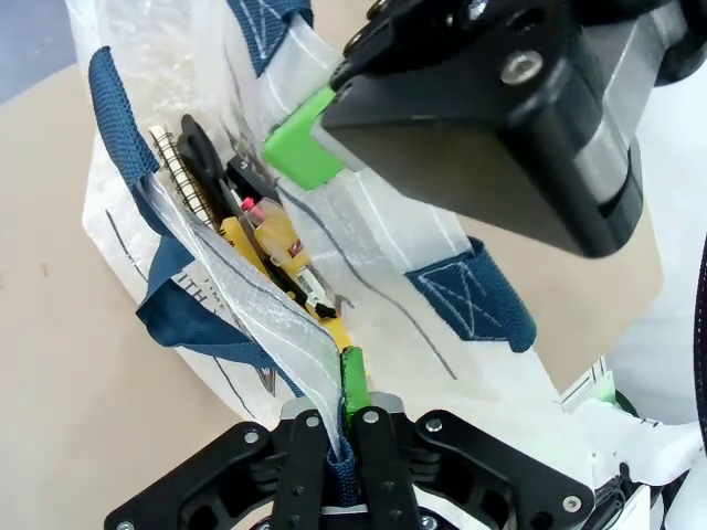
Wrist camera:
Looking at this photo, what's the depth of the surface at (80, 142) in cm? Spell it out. Thirty-one centimetres
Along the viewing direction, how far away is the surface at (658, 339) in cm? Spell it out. One hundred twenty centimetres
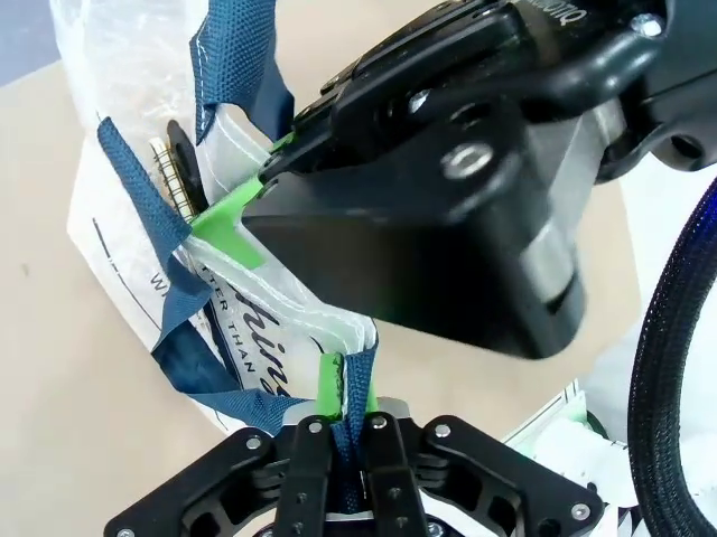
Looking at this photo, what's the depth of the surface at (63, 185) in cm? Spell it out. Thirty centimetres
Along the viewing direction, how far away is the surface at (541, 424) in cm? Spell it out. Seventy-two centimetres
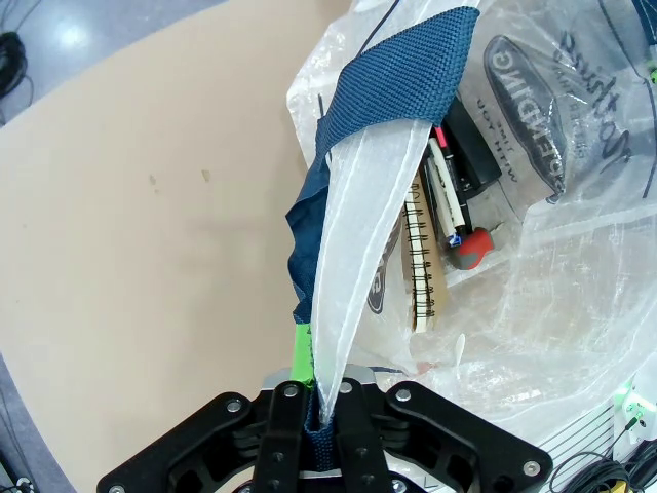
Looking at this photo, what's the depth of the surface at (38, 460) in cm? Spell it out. One hundred thirteen centimetres
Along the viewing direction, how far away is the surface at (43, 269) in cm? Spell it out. Thirty-five centimetres
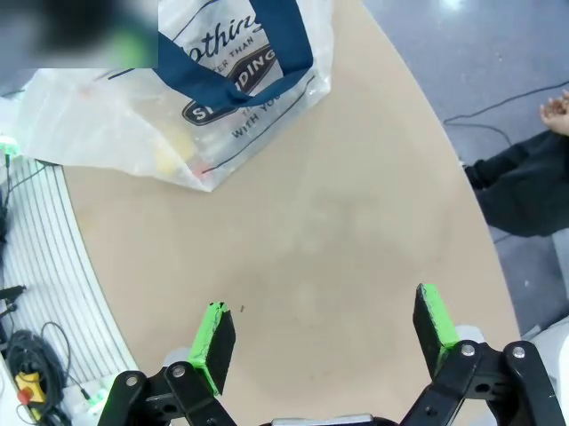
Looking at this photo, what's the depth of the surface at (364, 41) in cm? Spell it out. Forty-five centimetres
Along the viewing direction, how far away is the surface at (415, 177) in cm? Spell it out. Forty-four centimetres
